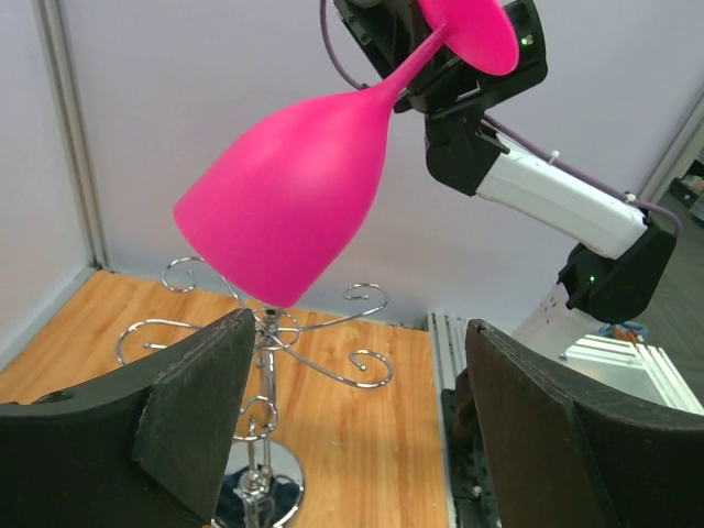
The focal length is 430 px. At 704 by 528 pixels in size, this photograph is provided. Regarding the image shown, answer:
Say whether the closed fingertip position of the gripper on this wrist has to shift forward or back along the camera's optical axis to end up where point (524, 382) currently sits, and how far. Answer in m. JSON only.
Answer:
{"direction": "back", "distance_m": 0.056}

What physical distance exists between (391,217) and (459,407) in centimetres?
37.0

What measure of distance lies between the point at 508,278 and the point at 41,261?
0.893 meters

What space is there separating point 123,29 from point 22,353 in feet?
1.796

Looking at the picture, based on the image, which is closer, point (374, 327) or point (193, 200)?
point (193, 200)

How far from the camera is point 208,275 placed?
0.943 metres

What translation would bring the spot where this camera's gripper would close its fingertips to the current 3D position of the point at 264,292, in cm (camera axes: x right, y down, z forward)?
(-4.4, -0.7, 5.6)

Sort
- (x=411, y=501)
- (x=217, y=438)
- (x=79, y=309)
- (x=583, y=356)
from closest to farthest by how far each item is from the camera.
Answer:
(x=217, y=438), (x=411, y=501), (x=79, y=309), (x=583, y=356)

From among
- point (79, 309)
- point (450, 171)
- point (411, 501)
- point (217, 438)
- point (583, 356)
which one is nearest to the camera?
point (217, 438)

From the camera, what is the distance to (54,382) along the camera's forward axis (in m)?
0.666

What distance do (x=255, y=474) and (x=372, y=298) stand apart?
46.3 centimetres

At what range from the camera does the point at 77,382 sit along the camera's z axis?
0.673m

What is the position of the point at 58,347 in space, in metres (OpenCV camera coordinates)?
(-0.508, 0.134, 0.719)

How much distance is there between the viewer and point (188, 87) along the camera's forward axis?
28.10 inches

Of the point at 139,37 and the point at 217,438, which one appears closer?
the point at 217,438

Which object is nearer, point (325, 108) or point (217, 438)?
point (217, 438)

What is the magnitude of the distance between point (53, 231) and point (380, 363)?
0.651 metres

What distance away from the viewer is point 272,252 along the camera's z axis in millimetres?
195

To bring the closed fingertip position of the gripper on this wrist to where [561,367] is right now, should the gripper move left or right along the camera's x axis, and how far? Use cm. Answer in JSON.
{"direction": "right", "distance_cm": 4.7}

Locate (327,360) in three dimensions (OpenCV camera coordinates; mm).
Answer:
(-59, 174, 809)

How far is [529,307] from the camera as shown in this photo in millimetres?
947

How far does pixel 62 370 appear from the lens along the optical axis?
68.6 centimetres

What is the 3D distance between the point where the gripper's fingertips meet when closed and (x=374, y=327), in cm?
76.7

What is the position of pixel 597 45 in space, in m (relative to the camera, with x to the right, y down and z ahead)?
(0.355, -0.330, 0.630)

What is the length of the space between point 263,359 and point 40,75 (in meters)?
0.628

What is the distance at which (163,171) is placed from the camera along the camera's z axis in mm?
807

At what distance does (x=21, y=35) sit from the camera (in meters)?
0.626
